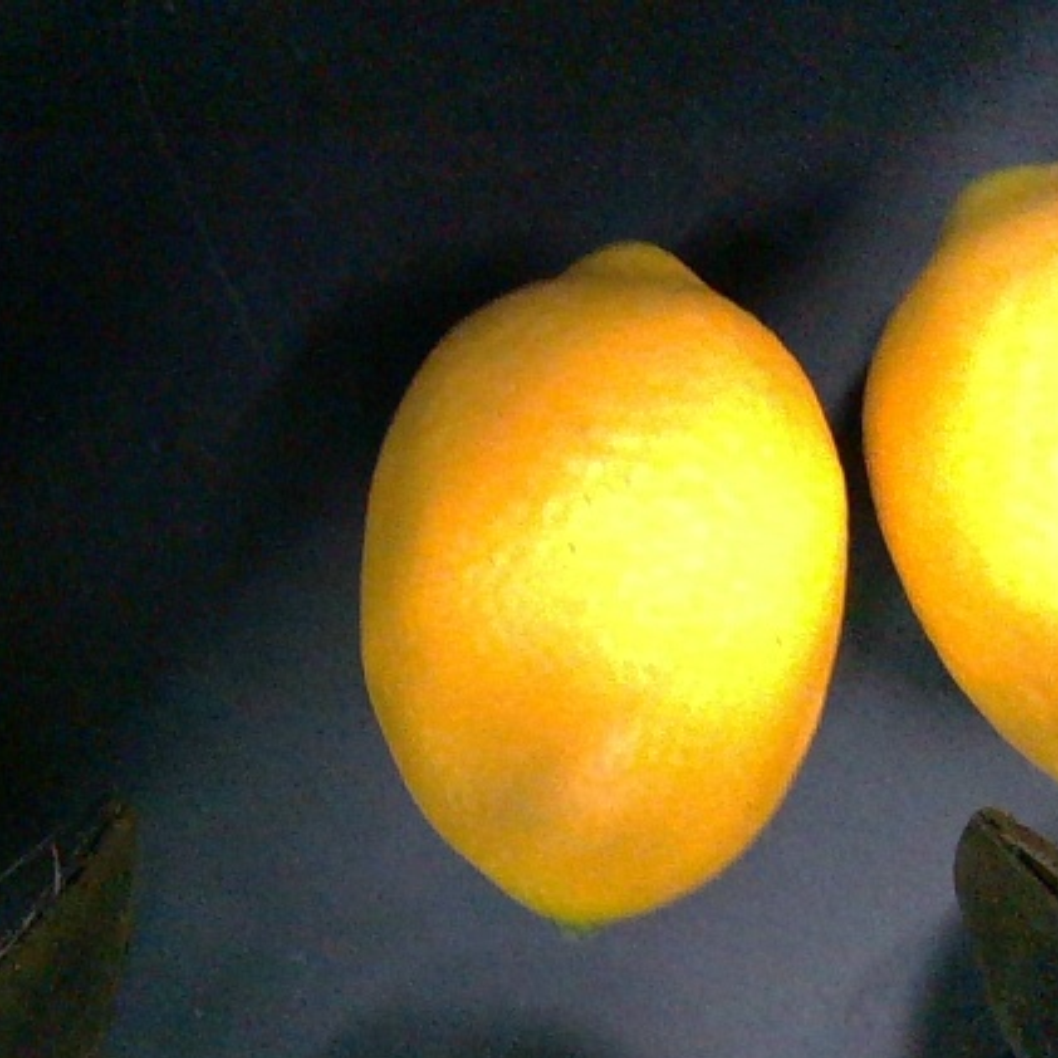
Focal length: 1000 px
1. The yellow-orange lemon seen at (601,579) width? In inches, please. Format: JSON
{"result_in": 2.4}
